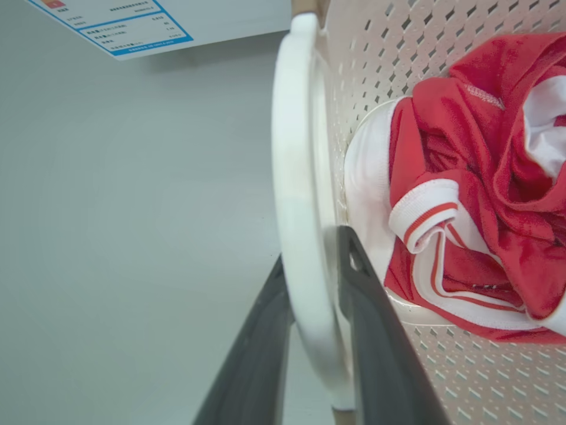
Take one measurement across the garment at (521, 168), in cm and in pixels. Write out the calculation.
Physical size: about 17.9 cm
Edges: (521, 35), (521, 340)
Size in the image = 340 - 35 = 305 px
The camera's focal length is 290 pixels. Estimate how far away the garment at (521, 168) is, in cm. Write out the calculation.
Distance from the camera = focal length * physical size / size in the image = 290 * 17.9 / 305 = 17.0 cm
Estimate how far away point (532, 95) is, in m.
0.159
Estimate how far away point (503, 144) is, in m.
0.157
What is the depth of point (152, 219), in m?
0.252
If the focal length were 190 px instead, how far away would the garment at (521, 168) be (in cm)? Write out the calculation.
Distance from the camera = focal length * physical size / size in the image = 190 * 17.9 / 305 = 11.2 cm
